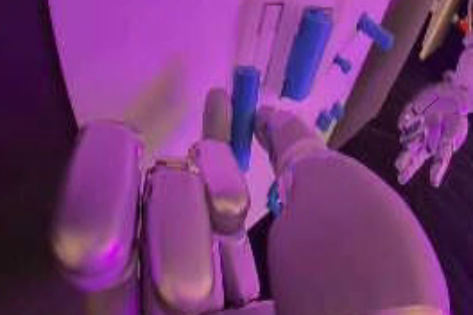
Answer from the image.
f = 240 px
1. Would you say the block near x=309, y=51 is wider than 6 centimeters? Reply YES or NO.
NO
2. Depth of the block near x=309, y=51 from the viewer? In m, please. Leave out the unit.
0.169
